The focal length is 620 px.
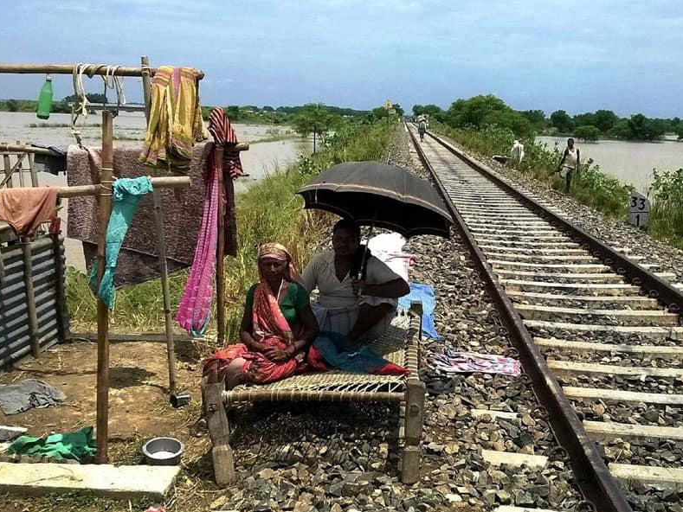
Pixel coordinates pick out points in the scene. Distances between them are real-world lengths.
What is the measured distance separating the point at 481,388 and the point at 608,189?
10.9 meters

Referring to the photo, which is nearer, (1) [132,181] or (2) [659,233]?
(1) [132,181]

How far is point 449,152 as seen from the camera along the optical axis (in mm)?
30376

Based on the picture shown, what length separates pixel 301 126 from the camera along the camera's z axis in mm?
43771

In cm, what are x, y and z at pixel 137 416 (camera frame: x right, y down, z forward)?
(-141, 111, 435)

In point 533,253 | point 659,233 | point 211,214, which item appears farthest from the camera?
point 659,233

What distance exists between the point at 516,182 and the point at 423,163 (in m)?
5.46

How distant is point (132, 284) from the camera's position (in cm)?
507

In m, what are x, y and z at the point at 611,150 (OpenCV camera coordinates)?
(21.61, -8.48, 49.32)

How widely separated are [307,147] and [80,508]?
37.3m

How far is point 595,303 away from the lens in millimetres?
6273

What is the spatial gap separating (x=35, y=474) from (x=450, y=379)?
8.76 ft

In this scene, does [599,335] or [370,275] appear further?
[599,335]

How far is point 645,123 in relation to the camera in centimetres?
7651

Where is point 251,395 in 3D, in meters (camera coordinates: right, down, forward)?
(-0.50, 0.78, 3.48)

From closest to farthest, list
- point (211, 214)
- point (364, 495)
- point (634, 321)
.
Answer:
point (364, 495), point (211, 214), point (634, 321)

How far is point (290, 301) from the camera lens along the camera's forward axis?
3.88 metres

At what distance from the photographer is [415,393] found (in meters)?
3.29

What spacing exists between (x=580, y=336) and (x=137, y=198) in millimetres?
3839

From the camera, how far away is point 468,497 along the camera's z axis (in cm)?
315

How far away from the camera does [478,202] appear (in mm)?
12614

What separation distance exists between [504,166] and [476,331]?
1772 centimetres

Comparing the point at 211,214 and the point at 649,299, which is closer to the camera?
the point at 211,214
